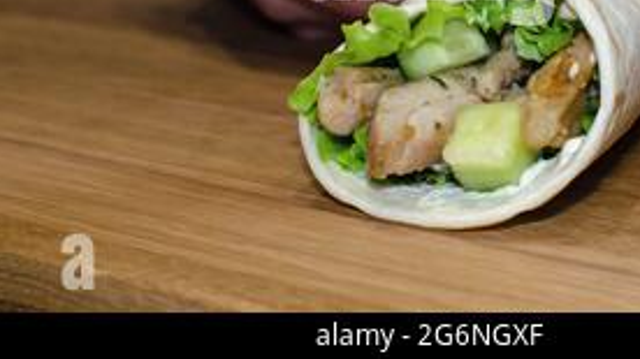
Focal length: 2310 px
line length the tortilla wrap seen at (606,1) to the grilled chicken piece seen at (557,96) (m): 0.03
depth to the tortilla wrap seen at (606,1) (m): 0.54
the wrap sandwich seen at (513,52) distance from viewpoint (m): 0.55
